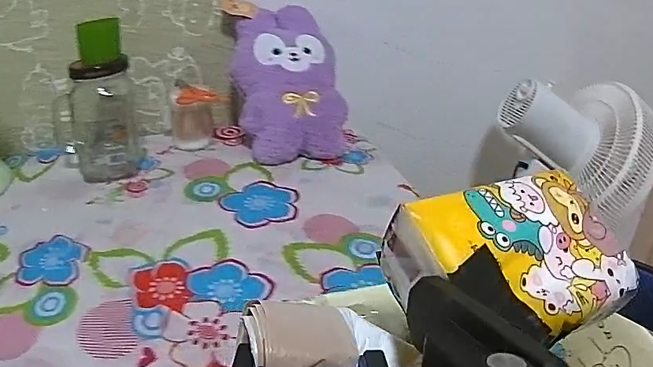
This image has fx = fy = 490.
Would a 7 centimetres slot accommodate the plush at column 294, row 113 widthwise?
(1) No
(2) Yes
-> 1
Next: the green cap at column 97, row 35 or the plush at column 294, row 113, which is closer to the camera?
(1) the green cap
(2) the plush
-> 1
